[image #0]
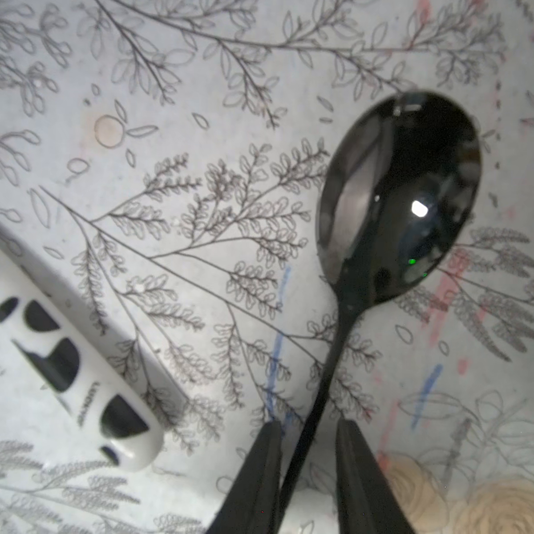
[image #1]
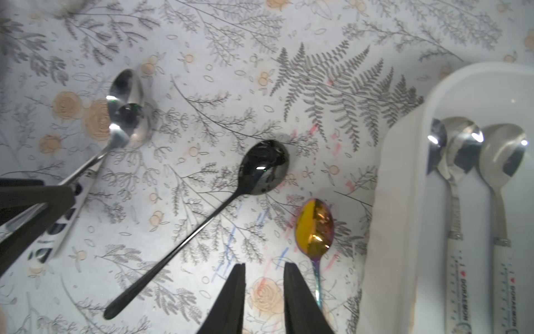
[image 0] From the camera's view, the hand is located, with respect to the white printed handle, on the right.
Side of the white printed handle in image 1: right.
